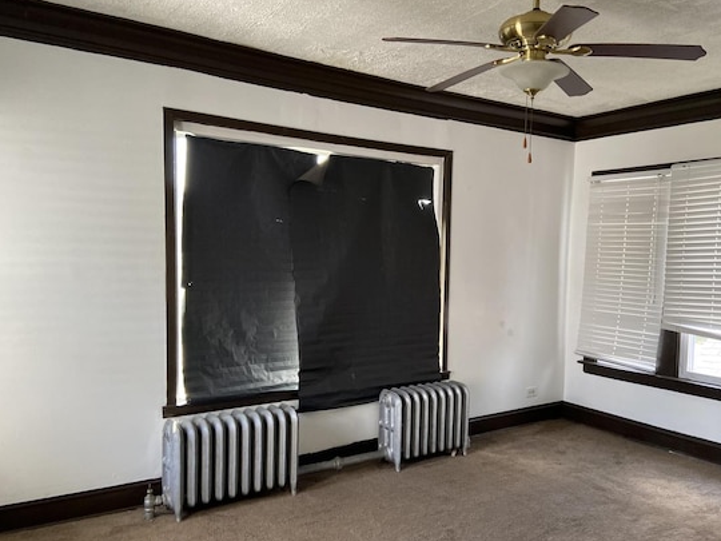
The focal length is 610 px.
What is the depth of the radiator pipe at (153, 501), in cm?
339.5
